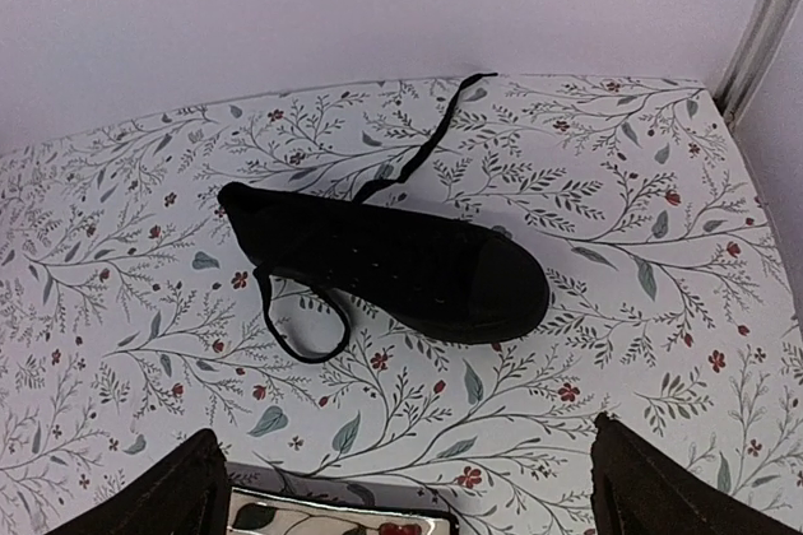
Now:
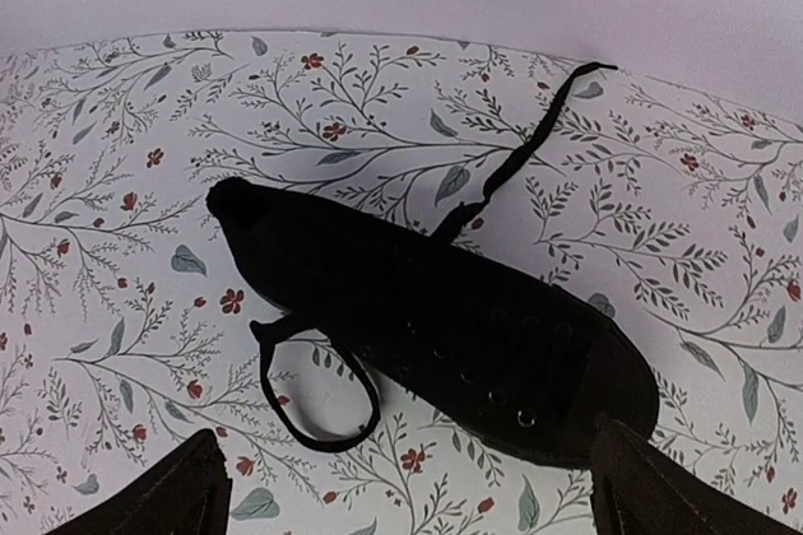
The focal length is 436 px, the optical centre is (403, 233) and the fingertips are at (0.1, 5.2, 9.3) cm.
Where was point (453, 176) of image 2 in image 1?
[381, 171]
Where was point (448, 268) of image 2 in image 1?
[374, 214]
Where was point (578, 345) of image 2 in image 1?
[471, 246]
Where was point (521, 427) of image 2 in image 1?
[439, 303]
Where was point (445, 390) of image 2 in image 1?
[382, 287]
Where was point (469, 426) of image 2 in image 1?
[406, 315]
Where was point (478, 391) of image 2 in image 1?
[405, 285]
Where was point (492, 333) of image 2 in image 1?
[408, 245]
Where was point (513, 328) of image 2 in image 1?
[422, 241]
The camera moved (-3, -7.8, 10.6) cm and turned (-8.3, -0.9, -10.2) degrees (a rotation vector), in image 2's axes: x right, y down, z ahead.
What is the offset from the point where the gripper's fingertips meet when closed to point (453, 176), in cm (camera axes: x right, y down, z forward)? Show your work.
In image 1: (381, 171)
Lens distortion: small
Corrected for the turn = (381, 171) rotated by (8.3, 0.9, 10.2) degrees = (405, 103)
Shift in y = 103 - 176 = -73 px
Pixels from centre = 103 - 233 = -130 px
Depth = (focal length * move down - pixels from centre * move ahead) / shift = (436 * (-7.8) - (-130) * 10.6) / (-73) = (-3400.8 - (-1378)) / (-73) = -2022.8 / (-73) = 27.7 cm
Right of the camera = (x - centre x) * depth / focal length = (453 - 403) * 27.7 / 436 = 3.2 cm
Down from the camera = (y - centre y) * depth / focal length = (176 - 233) * 27.7 / 436 = -3.6 cm
From the fingertips = (right, down, depth) - fingertips = (3.2, -3.6, 27.7) - (0.1, 5.2, 9.3) = (3.1, -8.8, 18.4) cm
Between the fingers? no
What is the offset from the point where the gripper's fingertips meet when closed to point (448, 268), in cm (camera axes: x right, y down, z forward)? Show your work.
In image 1: (374, 214)
Lens distortion: small
Corrected for the turn = (374, 214) rotated by (8.3, 0.9, 10.2) degrees = (390, 146)
Shift in y = 146 - 268 = -122 px
Pixels from centre = 146 - 233 = -87 px
Depth = (focal length * move down - pixels from centre * move ahead) / shift = (436 * (-7.8) - (-87) * 10.6) / (-122) = (-3400.8 - (-922.2)) / (-122) = -2478.6 / (-122) = 20.3 cm
Right of the camera = (x - centre x) * depth / focal length = (448 - 403) * 20.3 / 436 = 2.1 cm
Down from the camera = (y - centre y) * depth / focal length = (268 - 233) * 20.3 / 436 = 1.6 cm
From the fingertips = (right, down, depth) - fingertips = (2.1, 1.6, 20.3) - (0.1, 5.2, 9.3) = (2.0, -3.6, 11.0) cm
Between the fingers? no
